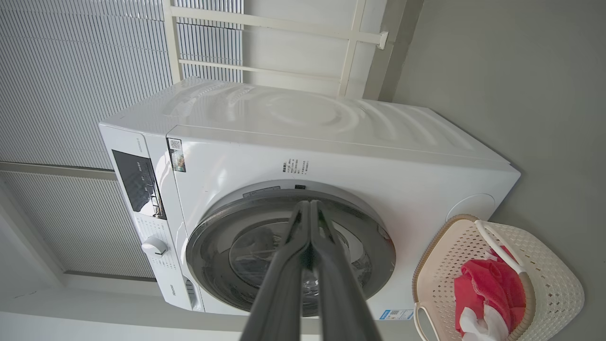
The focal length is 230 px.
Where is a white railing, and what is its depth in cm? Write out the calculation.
Location: (352, 34)
Opposite edges: (167, 47), (384, 47)
Span in pixels = 384 − 167 = 217 px
True span ≈ 90.8 cm
Distance from the camera = focal length × true span ÷ span in pixels = 230 × 90.8 ÷ 217 = 96.2 cm
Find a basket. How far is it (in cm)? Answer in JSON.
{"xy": [467, 235], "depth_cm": 43.6}
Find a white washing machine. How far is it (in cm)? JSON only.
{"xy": [228, 149], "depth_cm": 39.7}
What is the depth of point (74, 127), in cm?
118.8
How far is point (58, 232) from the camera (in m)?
1.565
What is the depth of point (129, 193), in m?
0.465
